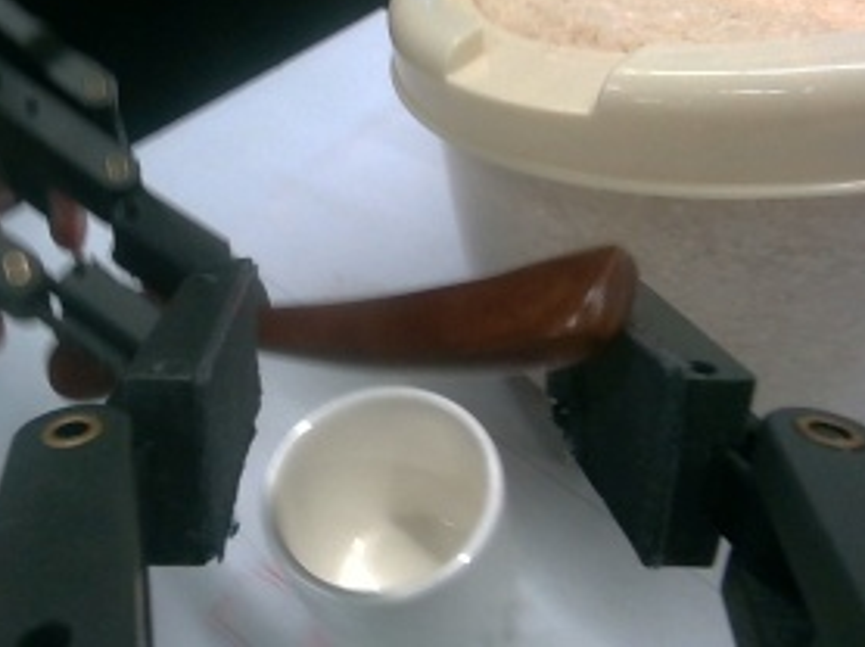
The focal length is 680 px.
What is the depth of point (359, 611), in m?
0.156
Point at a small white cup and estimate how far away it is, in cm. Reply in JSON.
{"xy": [384, 493], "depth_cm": 22.1}
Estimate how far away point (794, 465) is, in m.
0.063
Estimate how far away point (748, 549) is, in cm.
6.9
